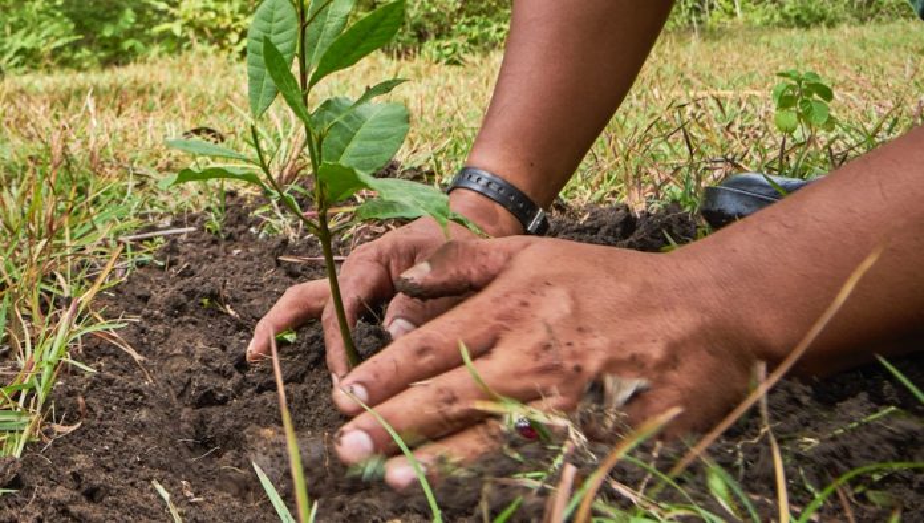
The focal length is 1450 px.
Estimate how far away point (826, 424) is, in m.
0.574
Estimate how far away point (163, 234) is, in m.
0.922
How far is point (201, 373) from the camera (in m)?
0.712
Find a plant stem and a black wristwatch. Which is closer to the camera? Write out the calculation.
Plant stem: at (336, 288), depth ≈ 62.3 cm
Black wristwatch: at (503, 197), depth ≈ 75.6 cm
Depths: 62.3 < 75.6
Closer: plant stem
